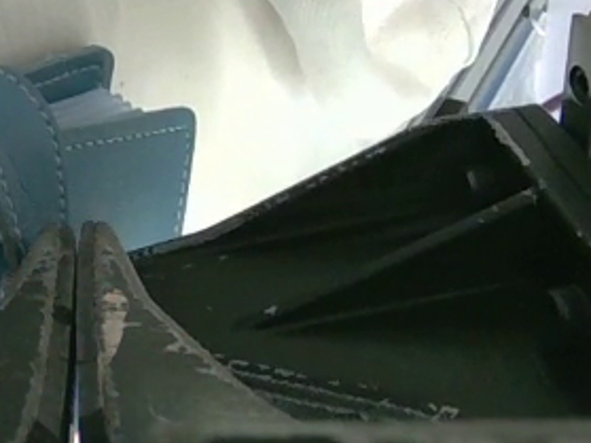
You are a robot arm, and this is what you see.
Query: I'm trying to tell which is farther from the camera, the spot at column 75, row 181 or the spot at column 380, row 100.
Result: the spot at column 380, row 100
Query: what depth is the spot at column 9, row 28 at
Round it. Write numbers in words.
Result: sixteen centimetres
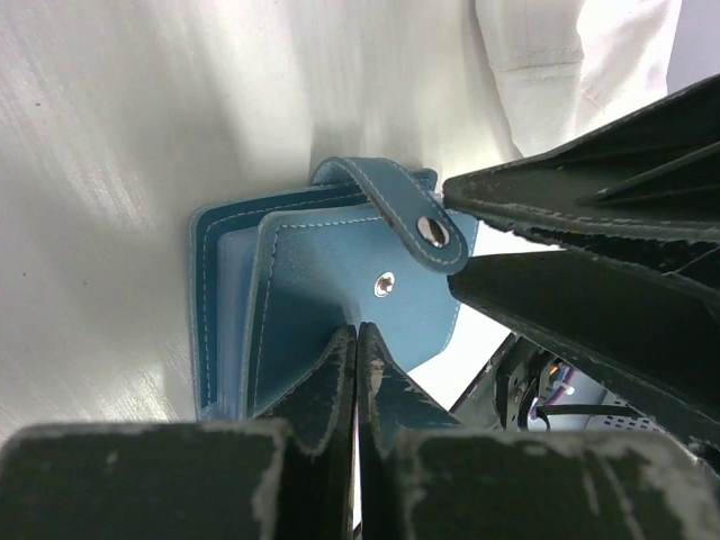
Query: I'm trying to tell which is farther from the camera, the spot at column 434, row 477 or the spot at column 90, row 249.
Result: the spot at column 90, row 249
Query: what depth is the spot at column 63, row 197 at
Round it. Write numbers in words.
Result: ten centimetres
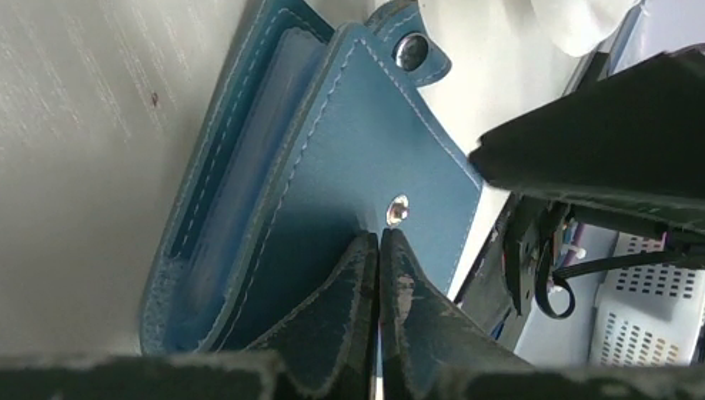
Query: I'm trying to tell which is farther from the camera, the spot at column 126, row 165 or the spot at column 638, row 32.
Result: the spot at column 638, row 32
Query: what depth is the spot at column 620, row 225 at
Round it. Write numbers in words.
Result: thirty-seven centimetres
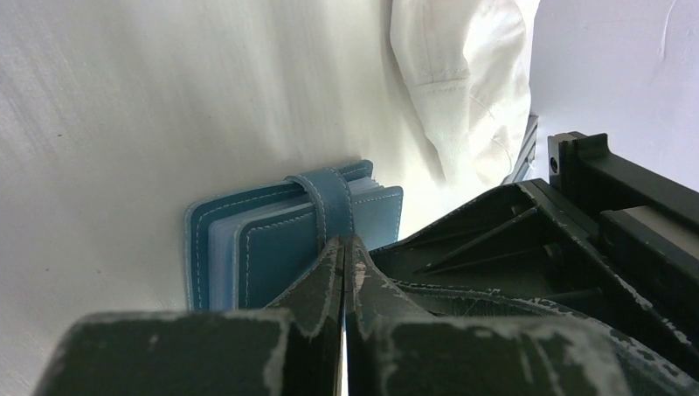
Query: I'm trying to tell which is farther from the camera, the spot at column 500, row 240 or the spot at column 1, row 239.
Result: the spot at column 500, row 240
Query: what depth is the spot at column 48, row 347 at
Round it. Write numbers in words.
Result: nine centimetres
